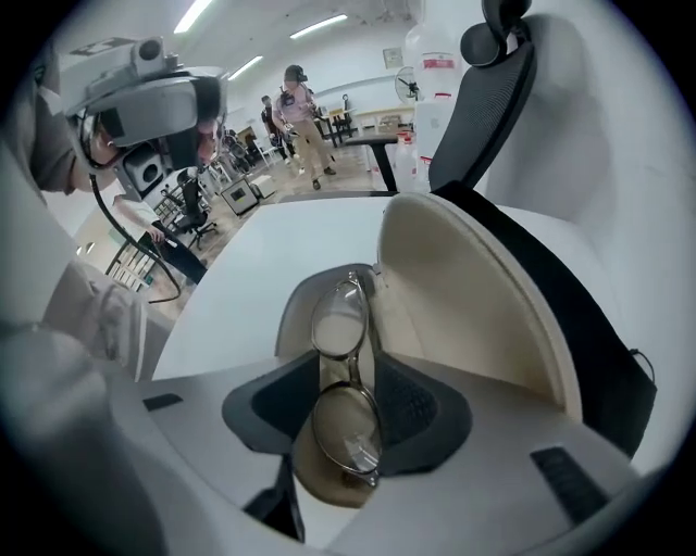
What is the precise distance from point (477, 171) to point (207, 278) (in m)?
0.521

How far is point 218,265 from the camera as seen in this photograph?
24.3 centimetres

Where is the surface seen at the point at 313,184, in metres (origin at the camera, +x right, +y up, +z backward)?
(-0.510, 1.320, -2.183)

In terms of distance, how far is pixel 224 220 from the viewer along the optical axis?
236.2 centimetres

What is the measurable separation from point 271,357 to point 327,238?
15.9cm

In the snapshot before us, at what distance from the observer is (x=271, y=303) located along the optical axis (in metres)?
0.180

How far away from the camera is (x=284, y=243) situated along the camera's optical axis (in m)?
0.234

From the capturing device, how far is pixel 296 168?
9.664ft

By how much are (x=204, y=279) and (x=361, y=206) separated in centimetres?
29.0

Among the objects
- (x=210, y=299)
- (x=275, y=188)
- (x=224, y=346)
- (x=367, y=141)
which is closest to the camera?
(x=224, y=346)

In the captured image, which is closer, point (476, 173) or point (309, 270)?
point (309, 270)

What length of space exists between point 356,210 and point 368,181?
6.765ft

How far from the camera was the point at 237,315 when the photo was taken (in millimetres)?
179

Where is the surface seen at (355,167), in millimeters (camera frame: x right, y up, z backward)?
(99, 1718, -2363)

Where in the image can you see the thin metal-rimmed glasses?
(339, 316)

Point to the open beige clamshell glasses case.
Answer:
[480,293]

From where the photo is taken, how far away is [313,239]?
224mm

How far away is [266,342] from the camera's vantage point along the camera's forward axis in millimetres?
155

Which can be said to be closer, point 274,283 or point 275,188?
point 274,283
